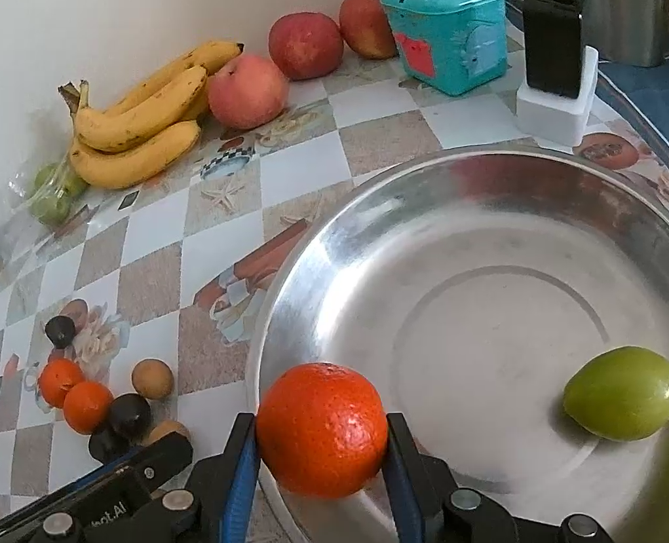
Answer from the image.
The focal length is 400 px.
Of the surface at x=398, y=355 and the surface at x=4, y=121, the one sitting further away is the surface at x=4, y=121.
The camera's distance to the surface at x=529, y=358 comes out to 174 mm.
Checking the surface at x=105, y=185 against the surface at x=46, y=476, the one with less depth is the surface at x=46, y=476.
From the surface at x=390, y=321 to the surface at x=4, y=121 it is 589 mm.
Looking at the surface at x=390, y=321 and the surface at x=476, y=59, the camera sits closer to the surface at x=390, y=321.
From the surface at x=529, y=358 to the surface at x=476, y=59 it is 227 mm.
